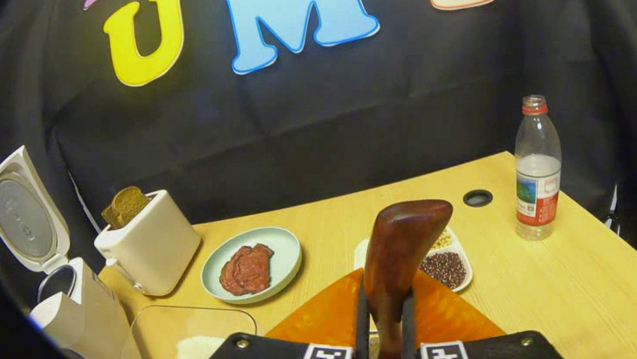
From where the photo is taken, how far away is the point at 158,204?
54.3 centimetres

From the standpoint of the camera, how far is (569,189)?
50.5 cm

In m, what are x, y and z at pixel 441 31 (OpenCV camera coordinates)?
(0.255, -0.370, 0.489)

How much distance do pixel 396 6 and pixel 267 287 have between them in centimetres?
67.4

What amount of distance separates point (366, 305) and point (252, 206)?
0.708 meters

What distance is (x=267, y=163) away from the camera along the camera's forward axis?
2.330ft

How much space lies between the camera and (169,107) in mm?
686

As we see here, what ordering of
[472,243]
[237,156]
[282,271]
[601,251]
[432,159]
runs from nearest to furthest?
[601,251]
[472,243]
[282,271]
[432,159]
[237,156]

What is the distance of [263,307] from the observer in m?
0.399

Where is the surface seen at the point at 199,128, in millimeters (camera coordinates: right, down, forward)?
(-329, -142, 700)

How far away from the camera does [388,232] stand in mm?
92

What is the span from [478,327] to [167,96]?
2.714 feet

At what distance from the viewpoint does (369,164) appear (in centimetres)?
66.1

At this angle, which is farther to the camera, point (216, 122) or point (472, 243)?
point (216, 122)

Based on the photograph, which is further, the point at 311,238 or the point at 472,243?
the point at 311,238

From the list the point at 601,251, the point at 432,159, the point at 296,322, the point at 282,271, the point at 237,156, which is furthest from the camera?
the point at 237,156

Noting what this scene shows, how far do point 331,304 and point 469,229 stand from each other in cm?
37.2

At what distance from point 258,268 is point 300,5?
2.029ft

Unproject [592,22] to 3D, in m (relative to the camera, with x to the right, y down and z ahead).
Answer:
(0.578, -0.383, 0.282)

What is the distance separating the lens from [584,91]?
384 millimetres

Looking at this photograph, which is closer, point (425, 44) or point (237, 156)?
point (425, 44)

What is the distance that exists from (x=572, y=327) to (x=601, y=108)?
560mm

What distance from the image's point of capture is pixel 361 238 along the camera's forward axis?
48.6cm
